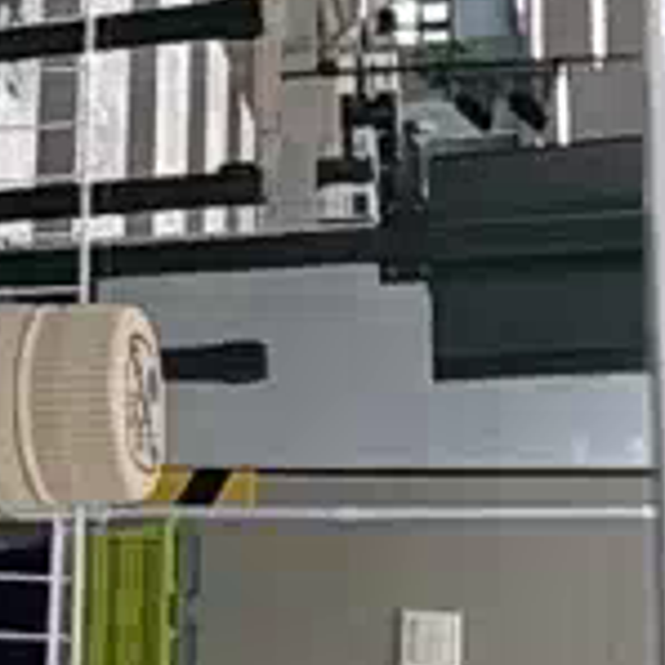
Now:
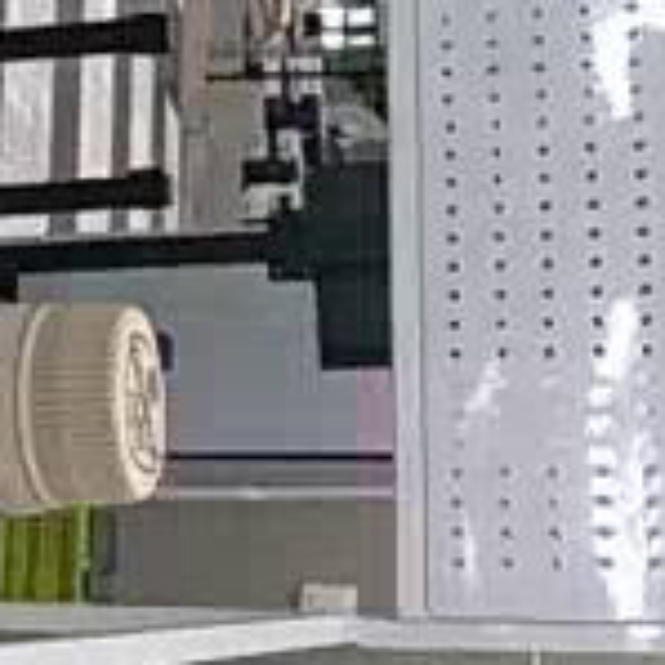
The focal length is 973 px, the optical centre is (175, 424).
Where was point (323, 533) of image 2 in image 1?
[424, 557]
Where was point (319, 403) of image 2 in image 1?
[429, 416]
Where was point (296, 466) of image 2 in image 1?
[394, 482]
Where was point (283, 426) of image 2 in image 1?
[379, 439]
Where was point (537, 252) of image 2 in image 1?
out of view
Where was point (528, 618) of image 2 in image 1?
out of view
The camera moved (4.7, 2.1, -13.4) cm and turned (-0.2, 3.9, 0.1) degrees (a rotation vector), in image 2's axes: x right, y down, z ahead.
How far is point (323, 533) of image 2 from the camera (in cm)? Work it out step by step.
In image 1: (424, 557)
Lens distortion: small
With the camera's turn undone = (424, 557) rotated by (0.2, -3.9, -0.1) degrees = (355, 551)
Parallax in x = 355 - 323 = 32 px
Pixels from centre = 355 - 175 = 180 px
Depth = (focal length * move right - pixels from centre * move ahead) / parallax = (973 * 4.7 - 180 * (-13.4)) / 32 = (4573.1 - (-2412)) / 32 = 6985.1 / 32 = 218.3 cm
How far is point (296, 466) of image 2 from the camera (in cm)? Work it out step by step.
In image 1: (394, 482)
Lens distortion: small
With the camera's turn undone = (394, 482) rotated by (0.2, -3.9, -0.1) degrees = (325, 478)
Parallax in x = 325 - 296 = 29 px
Pixels from centre = 325 - 175 = 150 px
Depth = (focal length * move right - pixels from centre * move ahead) / parallax = (973 * 4.7 - 150 * (-13.4)) / 29 = (4573.1 - (-2010)) / 29 = 6583.1 / 29 = 227.0 cm
